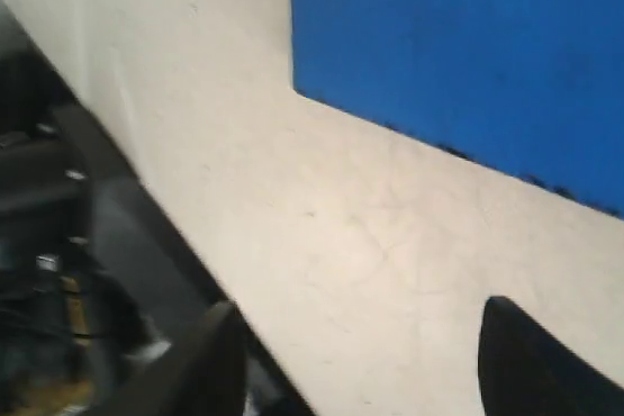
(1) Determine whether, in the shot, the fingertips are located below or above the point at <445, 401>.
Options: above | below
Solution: above
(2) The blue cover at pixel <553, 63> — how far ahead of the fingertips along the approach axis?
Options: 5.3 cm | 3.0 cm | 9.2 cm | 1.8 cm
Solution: 5.3 cm
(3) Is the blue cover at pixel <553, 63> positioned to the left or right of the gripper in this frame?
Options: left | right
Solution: right
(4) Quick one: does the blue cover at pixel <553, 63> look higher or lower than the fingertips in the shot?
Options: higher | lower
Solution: higher
